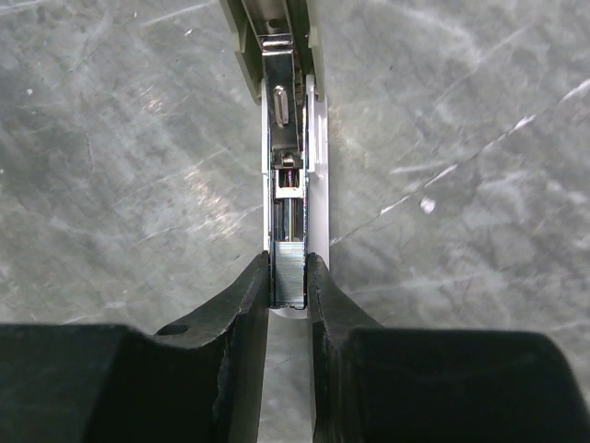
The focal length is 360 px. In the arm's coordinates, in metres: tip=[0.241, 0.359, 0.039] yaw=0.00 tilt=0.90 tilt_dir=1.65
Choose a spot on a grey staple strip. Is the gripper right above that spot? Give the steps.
Grey staple strip: pixel (288, 278)
Going straight down, the gripper lands at: (288, 265)
Gap right in the picture ≈ 0.000 m
Gap up in the picture ≈ -0.004 m
Picture right, in the arm's axes = (cos(yaw), sin(yaw)) = (cos(0.00), sin(0.00)) = (1.000, 0.000)
Picture up, in the arm's axes = (-sin(yaw), cos(yaw)) = (0.000, 1.000)
Move = gap right * picture right + gap up * picture up = 0.000 * (1.000, 0.000) + (-0.004) * (0.000, 1.000) = (0.000, -0.004) m
Goal = tip + move = (0.241, 0.359) + (0.000, -0.004) = (0.241, 0.355) m
Length of the move = sqrt(0.000^2 + (-0.004)^2) = 0.004 m
Lined up (within 0.02 m)? 0.004 < 0.02, so yes
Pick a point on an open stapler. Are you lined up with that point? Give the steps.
Open stapler: pixel (284, 129)
Going straight down, the gripper lands at: (288, 265)
Gap right in the picture ≈ 0.001 m
Gap up in the picture ≈ 0.052 m
Picture right, in the arm's axes = (cos(yaw), sin(yaw)) = (cos(0.00), sin(0.00)) = (1.000, 0.000)
Picture up, in the arm's axes = (-sin(yaw), cos(yaw)) = (0.000, 1.000)
Move = gap right * picture right + gap up * picture up = 0.001 * (1.000, 0.000) + 0.052 * (0.000, 1.000) = (0.001, 0.052) m
Goal = tip + move = (0.241, 0.359) + (0.001, 0.052) = (0.242, 0.411) m
Length of the move = sqrt(0.001^2 + 0.052^2) = 0.052 m
Lined up (within 0.02 m)? 0.052 >= 0.02, so no
